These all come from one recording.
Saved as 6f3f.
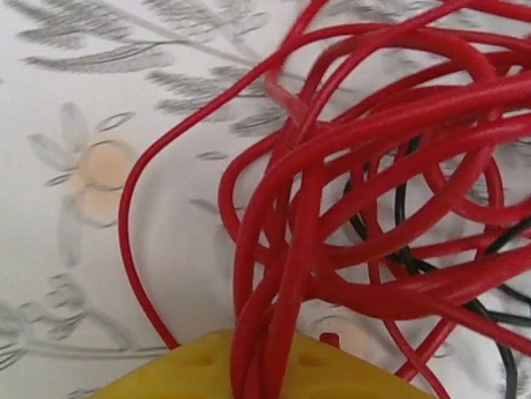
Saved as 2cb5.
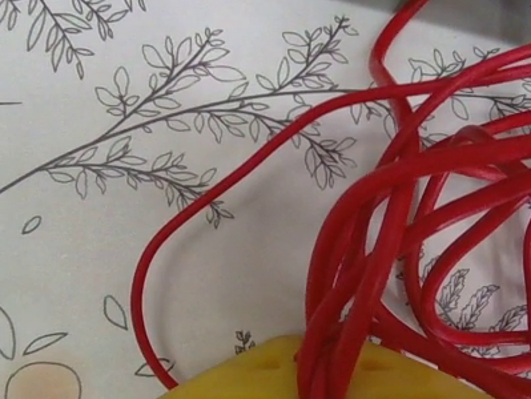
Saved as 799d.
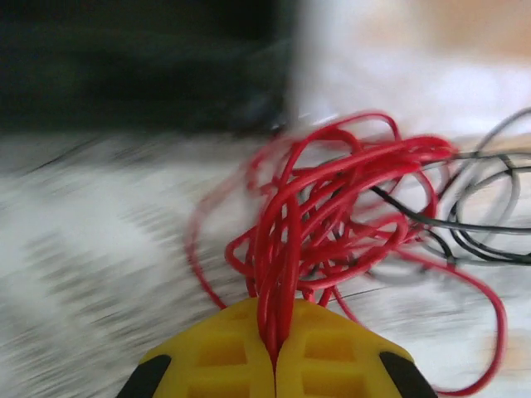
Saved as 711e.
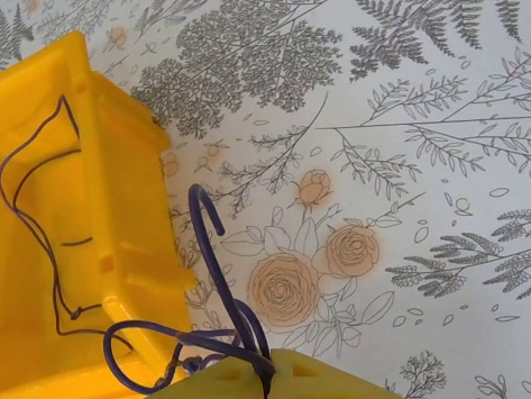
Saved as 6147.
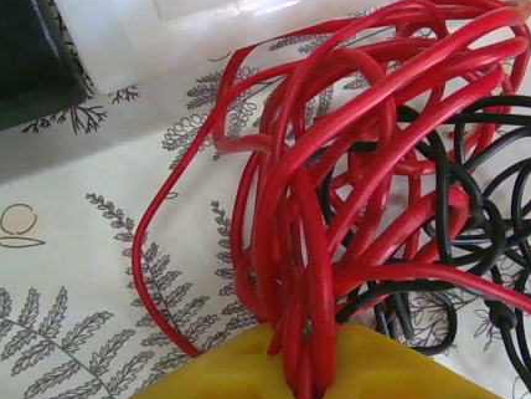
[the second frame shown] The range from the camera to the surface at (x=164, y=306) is 9.8 cm.
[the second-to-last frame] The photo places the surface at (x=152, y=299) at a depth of 20.0 cm.
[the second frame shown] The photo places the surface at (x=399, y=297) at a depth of 9.9 cm.
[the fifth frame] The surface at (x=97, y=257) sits 11.0 cm from the camera.
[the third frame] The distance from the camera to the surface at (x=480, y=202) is 15.5 cm.
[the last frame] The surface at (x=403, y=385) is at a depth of 7.1 cm.
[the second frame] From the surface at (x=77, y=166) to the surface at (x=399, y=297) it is 6.6 cm.
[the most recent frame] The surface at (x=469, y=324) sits 11.0 cm from the camera.
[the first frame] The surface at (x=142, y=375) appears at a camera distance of 7.7 cm.
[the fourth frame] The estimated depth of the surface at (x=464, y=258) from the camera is 20.2 cm.
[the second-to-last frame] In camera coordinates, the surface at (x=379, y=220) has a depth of 21.9 cm.
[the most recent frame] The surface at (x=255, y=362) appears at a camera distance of 7.8 cm.
